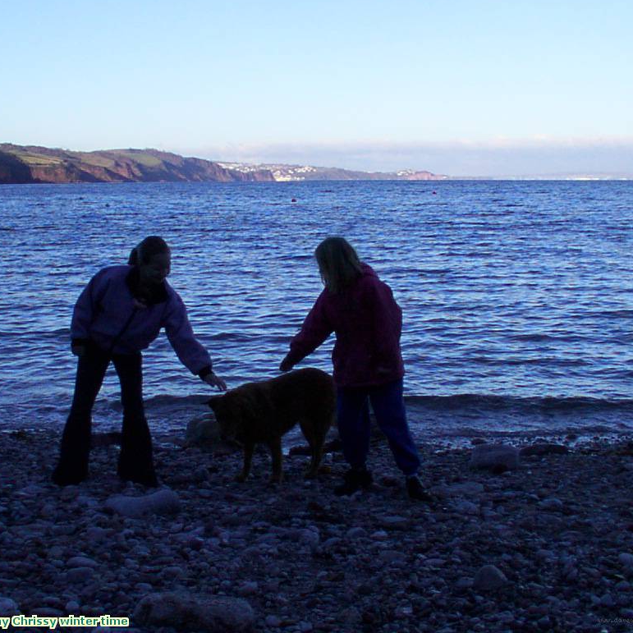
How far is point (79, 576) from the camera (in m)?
4.809
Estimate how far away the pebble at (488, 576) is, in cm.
477.7
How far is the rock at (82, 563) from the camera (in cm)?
500.0
